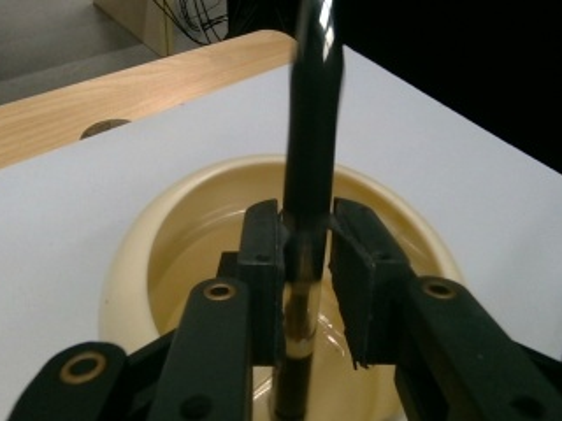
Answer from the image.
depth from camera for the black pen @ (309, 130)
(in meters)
0.080 meters

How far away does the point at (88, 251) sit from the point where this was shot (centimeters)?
20.4 centimeters

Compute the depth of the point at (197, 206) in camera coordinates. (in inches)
4.8 inches

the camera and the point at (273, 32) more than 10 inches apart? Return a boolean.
True

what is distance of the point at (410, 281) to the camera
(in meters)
0.074 meters

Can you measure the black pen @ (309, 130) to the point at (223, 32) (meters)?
1.727 meters

